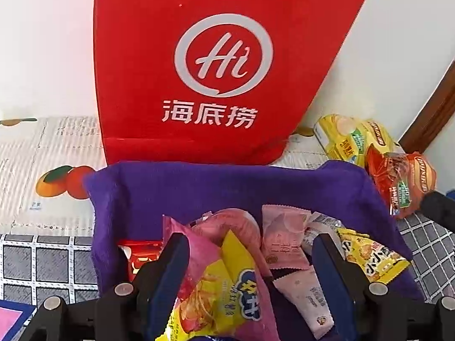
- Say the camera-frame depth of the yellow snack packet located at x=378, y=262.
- about 24.6cm
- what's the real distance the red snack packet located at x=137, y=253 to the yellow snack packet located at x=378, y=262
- about 24.3cm
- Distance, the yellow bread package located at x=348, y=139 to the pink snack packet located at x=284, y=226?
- about 20.1cm
